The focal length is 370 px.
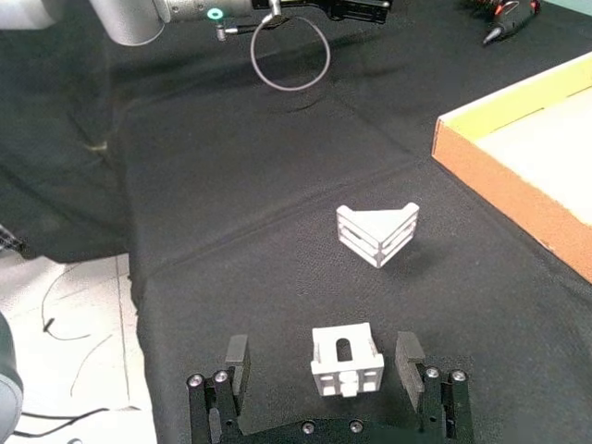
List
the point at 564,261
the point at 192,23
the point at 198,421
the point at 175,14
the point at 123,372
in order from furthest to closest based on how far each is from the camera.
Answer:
1. the point at 123,372
2. the point at 192,23
3. the point at 175,14
4. the point at 564,261
5. the point at 198,421

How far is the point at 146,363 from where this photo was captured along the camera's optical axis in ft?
0.785

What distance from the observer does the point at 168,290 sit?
10.46 inches

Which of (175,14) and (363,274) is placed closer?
(363,274)

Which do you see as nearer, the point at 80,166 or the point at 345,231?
the point at 345,231

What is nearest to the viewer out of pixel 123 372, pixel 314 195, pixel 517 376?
pixel 517 376

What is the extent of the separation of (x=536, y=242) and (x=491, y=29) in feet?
1.049

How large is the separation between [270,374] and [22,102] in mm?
933

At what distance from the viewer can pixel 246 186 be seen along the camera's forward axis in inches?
12.85

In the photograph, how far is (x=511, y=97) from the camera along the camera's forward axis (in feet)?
1.030

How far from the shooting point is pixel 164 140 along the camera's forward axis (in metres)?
0.388

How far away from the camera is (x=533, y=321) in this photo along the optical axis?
0.220m

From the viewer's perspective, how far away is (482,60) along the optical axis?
0.420 meters

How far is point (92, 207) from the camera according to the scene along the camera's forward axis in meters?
1.084

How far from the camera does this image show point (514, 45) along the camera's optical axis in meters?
0.434

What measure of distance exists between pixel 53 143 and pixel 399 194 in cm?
94.5

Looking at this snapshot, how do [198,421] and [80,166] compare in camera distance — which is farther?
[80,166]

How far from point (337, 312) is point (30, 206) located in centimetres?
110.2

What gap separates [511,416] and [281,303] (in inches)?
5.66

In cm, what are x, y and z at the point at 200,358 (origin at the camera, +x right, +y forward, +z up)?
(-6.0, 23.0, -8.6)

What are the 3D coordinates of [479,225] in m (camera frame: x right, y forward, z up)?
(0.137, 0.270, -0.002)

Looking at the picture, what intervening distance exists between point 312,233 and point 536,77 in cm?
24.3

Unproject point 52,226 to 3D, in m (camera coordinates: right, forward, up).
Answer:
(-0.731, 1.087, -0.010)
